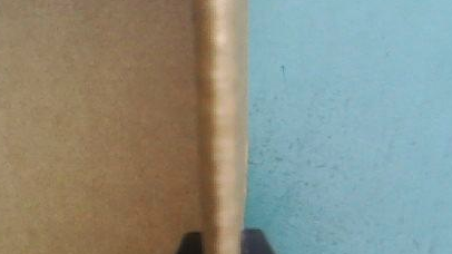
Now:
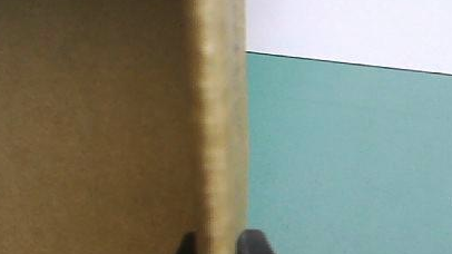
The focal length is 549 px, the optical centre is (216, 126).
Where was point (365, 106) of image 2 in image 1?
out of view
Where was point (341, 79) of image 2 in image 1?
out of view
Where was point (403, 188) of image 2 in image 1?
out of view
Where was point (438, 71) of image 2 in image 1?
out of view
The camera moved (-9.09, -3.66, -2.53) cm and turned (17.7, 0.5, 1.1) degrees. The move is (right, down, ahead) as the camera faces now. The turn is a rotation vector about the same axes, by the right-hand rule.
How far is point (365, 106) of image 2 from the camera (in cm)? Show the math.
In image 1: out of view, so can't triangulate
Depth ≈ 53.3 cm
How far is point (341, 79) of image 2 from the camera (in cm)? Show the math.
In image 1: out of view, so can't triangulate
Depth ≈ 55.5 cm
